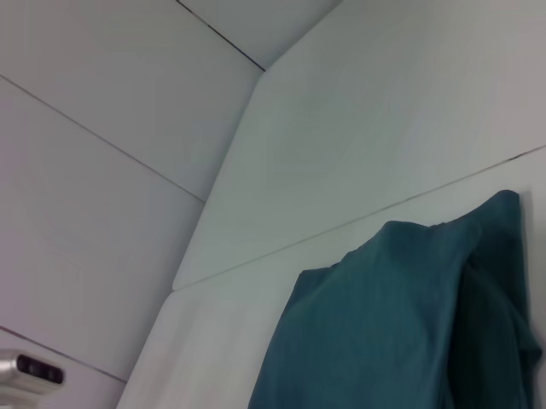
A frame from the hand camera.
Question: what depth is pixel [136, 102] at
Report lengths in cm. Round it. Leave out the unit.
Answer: 105

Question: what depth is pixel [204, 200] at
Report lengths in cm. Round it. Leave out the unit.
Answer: 111

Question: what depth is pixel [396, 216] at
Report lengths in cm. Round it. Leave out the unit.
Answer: 52

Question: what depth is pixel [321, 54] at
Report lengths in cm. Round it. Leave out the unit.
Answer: 100

